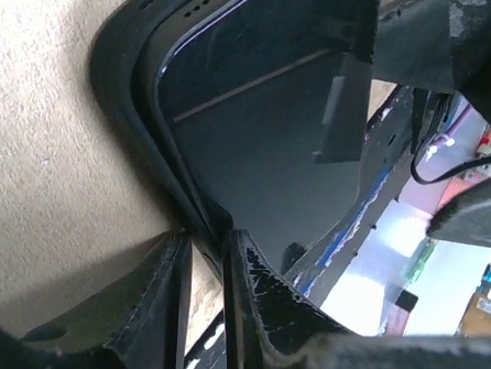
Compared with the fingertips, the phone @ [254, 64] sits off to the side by 1.3 centimeters right.
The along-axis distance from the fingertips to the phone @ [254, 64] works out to 0.9 centimeters.
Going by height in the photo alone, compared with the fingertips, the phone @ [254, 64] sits higher.
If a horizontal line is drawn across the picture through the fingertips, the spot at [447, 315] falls below it.
